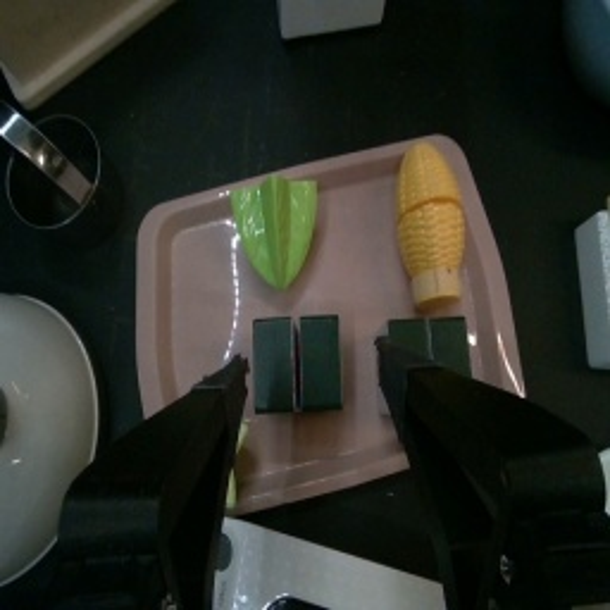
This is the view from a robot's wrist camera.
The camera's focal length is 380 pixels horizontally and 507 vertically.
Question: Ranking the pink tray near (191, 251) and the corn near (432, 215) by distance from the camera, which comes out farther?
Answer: pink tray

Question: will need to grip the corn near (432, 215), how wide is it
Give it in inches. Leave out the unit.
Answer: 1.4

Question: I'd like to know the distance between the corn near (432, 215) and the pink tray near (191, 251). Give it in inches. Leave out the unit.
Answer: 5.7

